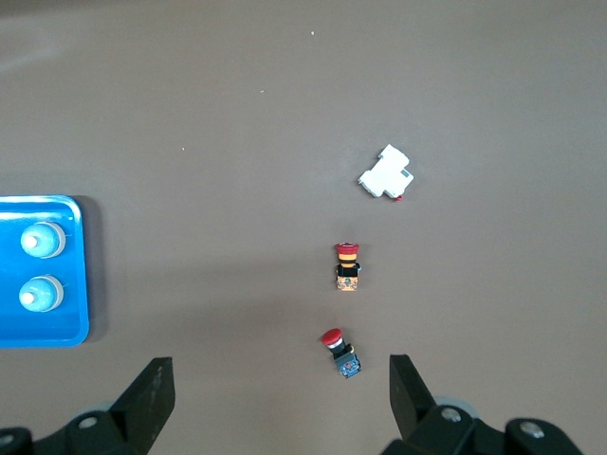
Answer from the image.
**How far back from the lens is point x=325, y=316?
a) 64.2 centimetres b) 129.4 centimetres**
a

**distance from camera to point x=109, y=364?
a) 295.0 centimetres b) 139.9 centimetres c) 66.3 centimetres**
c

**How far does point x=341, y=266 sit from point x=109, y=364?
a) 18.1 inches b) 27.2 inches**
a

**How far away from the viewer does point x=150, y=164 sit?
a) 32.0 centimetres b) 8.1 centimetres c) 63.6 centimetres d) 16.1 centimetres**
c

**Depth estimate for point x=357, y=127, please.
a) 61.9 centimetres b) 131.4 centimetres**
a

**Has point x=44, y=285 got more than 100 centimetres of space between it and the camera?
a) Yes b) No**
b

